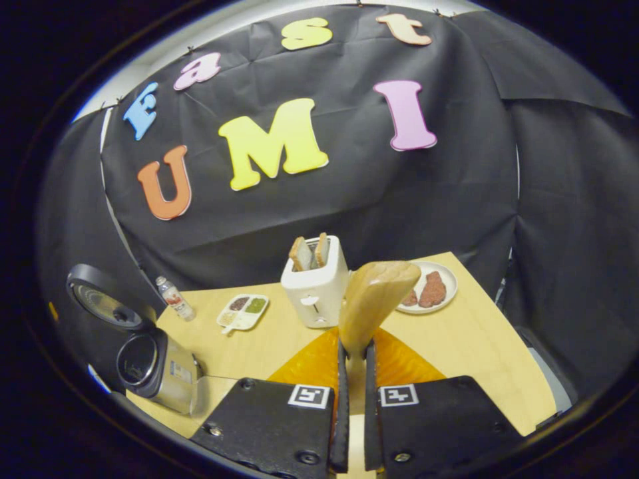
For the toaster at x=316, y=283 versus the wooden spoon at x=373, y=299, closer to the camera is the wooden spoon.
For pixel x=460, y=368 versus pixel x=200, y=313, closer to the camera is pixel x=460, y=368.
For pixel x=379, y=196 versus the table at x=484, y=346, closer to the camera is the table at x=484, y=346.
